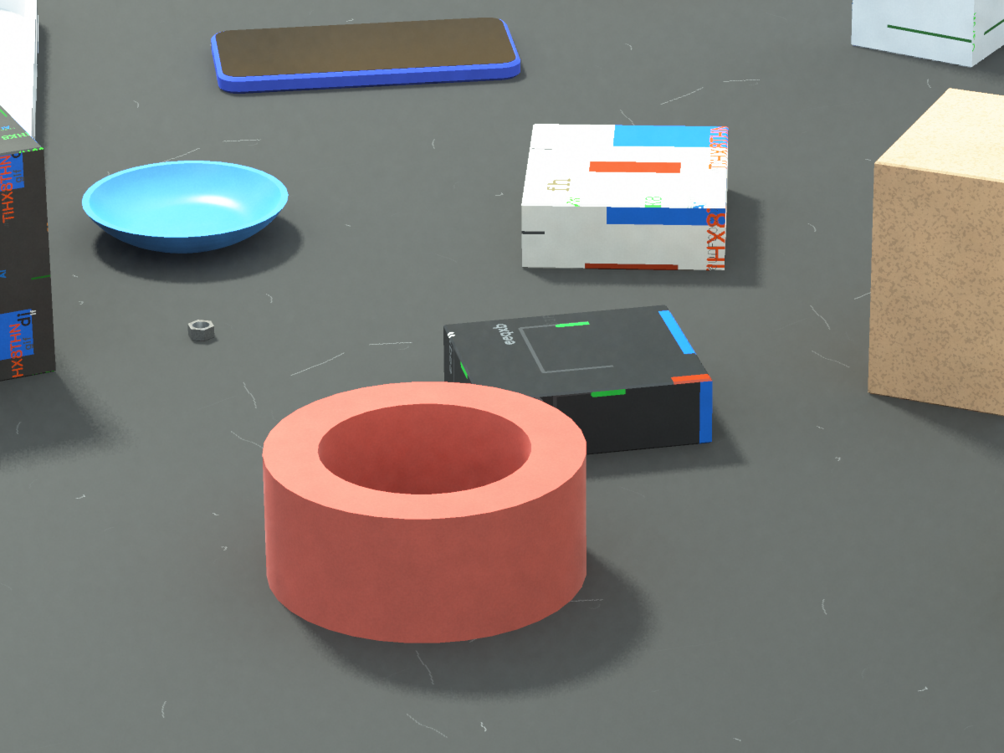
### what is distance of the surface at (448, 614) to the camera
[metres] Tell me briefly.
Roughly 1.52 m from the viewpoint.

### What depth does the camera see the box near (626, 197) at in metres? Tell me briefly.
1.83 m, roughly.

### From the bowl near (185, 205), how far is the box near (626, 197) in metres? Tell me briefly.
~0.20 m

